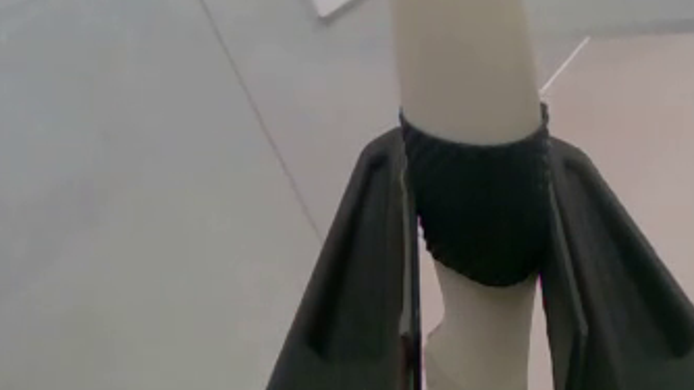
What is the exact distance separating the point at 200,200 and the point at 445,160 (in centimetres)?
51.4

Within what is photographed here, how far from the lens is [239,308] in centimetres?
63.2

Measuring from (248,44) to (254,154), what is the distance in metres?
0.097

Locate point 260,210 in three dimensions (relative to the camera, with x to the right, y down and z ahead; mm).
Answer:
(-78, 15, 637)

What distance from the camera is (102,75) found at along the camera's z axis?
52.2cm

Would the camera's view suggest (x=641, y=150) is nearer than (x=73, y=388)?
No

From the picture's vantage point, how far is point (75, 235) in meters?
0.521

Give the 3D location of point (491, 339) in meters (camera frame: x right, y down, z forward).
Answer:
(0.026, 0.026, 0.120)

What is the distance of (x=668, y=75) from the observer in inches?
35.02

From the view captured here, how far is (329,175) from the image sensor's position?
2.268ft

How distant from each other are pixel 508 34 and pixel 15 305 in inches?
19.23

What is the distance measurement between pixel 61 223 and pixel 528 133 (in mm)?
479

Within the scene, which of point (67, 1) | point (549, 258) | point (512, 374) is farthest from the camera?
point (67, 1)

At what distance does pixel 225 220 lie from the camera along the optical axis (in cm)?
61.1

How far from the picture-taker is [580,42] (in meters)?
1.045

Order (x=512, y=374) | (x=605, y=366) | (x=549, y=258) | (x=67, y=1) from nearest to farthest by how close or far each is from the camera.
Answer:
1. (x=605, y=366)
2. (x=549, y=258)
3. (x=512, y=374)
4. (x=67, y=1)

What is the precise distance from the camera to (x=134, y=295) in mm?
558

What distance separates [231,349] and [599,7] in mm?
823

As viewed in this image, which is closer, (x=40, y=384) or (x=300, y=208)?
(x=40, y=384)

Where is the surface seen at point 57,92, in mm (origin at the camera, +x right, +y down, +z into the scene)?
(-203, -73, 501)

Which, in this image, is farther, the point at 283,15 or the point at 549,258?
the point at 283,15

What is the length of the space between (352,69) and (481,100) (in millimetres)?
616

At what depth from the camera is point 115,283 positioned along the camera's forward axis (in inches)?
21.50
